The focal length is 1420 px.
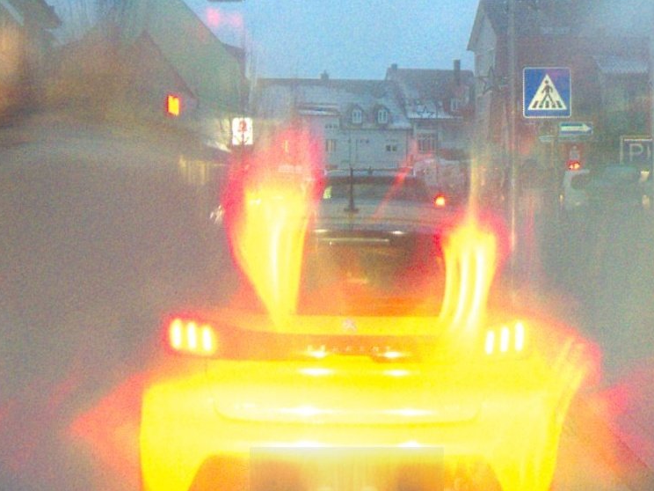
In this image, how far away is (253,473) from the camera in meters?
5.24

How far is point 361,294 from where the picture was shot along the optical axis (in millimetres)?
5405

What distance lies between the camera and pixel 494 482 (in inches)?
207

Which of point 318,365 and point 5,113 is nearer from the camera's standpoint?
point 318,365

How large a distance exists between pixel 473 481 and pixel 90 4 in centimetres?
2925

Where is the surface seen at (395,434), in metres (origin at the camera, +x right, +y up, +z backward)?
(0.26, -0.67, -5.31)

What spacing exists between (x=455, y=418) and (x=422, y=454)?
194mm

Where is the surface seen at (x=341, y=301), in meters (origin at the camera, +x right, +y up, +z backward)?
(0.06, -0.20, -5.45)

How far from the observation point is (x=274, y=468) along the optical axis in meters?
5.31

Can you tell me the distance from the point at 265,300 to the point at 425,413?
726mm

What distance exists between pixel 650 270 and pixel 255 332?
685 inches

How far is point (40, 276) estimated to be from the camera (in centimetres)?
2425

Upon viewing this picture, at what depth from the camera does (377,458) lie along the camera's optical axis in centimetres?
532

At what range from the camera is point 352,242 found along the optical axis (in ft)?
19.0

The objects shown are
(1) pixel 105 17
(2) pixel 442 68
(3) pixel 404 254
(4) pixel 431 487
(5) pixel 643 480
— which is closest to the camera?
(4) pixel 431 487

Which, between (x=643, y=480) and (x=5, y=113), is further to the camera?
(x=5, y=113)

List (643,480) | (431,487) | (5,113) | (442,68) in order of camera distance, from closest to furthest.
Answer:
(431,487) < (643,480) < (442,68) < (5,113)

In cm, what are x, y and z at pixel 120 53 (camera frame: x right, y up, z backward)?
(-486, 433, -3355)

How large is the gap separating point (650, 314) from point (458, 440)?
10543 millimetres

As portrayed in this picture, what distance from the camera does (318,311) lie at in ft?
17.9

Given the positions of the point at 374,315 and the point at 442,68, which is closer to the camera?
the point at 374,315

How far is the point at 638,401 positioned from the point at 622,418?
0.74m

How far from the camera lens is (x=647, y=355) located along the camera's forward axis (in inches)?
479
